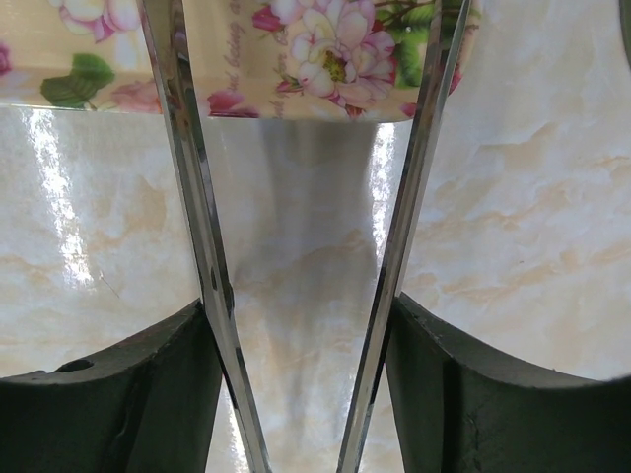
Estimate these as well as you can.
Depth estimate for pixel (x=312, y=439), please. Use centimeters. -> Around 19.4 centimeters.
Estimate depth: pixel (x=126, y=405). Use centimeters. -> Around 6.3 centimeters.
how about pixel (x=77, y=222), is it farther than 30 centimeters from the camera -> No.
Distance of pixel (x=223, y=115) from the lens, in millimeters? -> Around 114 millimeters.
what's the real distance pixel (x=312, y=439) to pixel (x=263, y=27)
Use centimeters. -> Around 18.3 centimeters.
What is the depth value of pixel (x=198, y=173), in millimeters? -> Around 138 millimeters.
